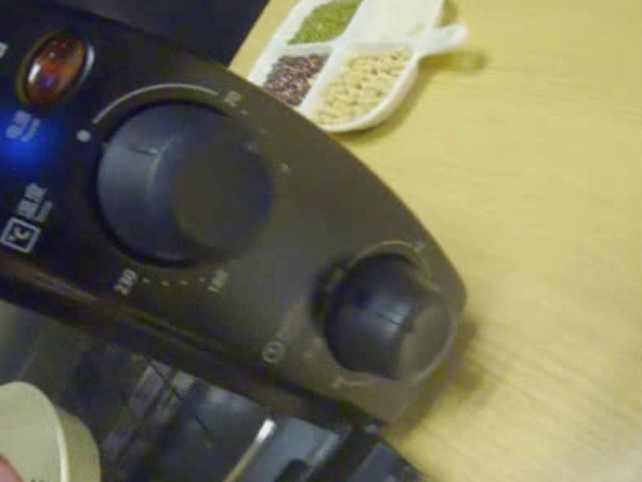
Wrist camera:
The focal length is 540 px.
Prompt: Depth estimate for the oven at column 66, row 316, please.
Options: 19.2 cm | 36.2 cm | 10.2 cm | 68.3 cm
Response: 10.2 cm

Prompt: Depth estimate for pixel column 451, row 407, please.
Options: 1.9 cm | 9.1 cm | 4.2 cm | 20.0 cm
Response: 20.0 cm

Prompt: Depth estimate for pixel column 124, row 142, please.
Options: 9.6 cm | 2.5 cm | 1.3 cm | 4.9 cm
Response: 9.6 cm

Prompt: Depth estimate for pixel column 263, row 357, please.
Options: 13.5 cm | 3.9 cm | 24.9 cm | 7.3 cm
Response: 13.5 cm

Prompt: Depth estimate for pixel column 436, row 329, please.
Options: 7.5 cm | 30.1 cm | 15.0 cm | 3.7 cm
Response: 15.0 cm

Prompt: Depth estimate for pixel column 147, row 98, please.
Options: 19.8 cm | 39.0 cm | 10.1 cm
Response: 10.1 cm

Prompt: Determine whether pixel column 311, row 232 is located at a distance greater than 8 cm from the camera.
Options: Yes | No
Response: Yes

